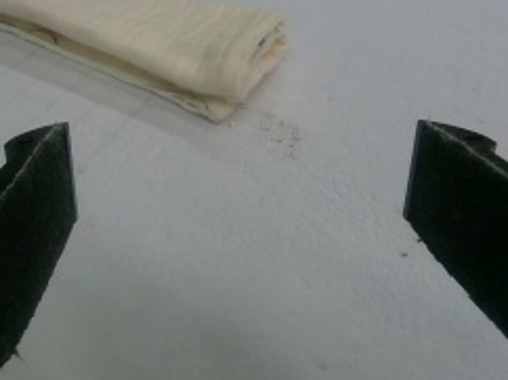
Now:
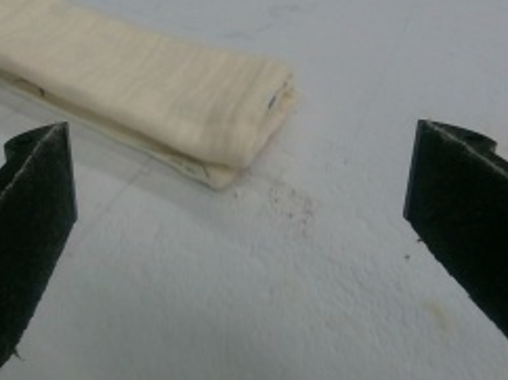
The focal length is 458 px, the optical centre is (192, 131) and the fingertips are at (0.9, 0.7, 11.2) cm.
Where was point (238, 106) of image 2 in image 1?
[231, 43]
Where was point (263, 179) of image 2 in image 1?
[255, 112]
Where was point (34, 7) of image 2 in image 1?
out of view
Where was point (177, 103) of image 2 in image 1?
[176, 42]
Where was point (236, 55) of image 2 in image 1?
[232, 6]
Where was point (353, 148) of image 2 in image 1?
[337, 88]
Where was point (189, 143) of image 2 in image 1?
[187, 76]
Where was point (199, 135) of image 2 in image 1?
[195, 68]
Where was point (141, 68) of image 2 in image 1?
[144, 15]
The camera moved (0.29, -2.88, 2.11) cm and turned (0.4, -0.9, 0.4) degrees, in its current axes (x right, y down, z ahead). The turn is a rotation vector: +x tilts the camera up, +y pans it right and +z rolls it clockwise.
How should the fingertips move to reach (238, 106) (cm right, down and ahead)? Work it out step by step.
Match in image 1: (231, 43)
Lens distortion: small
Without the rotation = (231, 43) rotated by (-0.4, 0.9, -0.4) degrees = (238, 46)
Disparity in y = 46 - 106 = -60 px
Pixels from centre = 46 - 131 = -85 px
Depth = (focal length · move down - pixels from centre · move ahead) / disparity = (458 · (-2.88) - (-85) · 2.11) / (-60) = (-1319.04 - (-179.35)) / (-60) = -1139.69 / (-60) = 19.0 cm
Right of the camera = (x - centre x) · depth / focal length = (238 - 192) · 19.0 / 458 = 1.9 cm
Down from the camera = (y - centre y) · depth / focal length = (106 - 131) · 19.0 / 458 = -1.0 cm
Offset = (right, down, depth) - fingertips = (1.9, -1.0, 19.0) - (0.9, 0.7, 11.2) = (1.0, -1.7, 7.8) cm
Would closing now pinch that exact spot? no
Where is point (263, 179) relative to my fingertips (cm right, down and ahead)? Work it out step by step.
Match in image 1: (255, 112)
Lens distortion: small
Without the rotation = (255, 112) rotated by (-0.4, 0.9, -0.4) degrees = (262, 115)
Disparity in y = 115 - 179 = -64 px
Pixels from centre = 115 - 131 = -16 px
Depth = (focal length · move down - pixels from centre · move ahead) / disparity = (458 · (-2.88) - (-16) · 2.11) / (-64) = (-1319.04 - (-33.76)) / (-64) = -1285.28 / (-64) = 20.1 cm
Right of the camera = (x - centre x) · depth / focal length = (263 - 192) · 20.1 / 458 = 3.1 cm
Down from the camera = (y - centre y) · depth / focal length = (179 - 131) · 20.1 / 458 = 2.1 cm
Offset = (right, down, depth) - fingertips = (3.1, 2.1, 20.1) - (0.9, 0.7, 11.2) = (2.2, 1.4, 8.9) cm
Would closing now pinch that exact spot? no
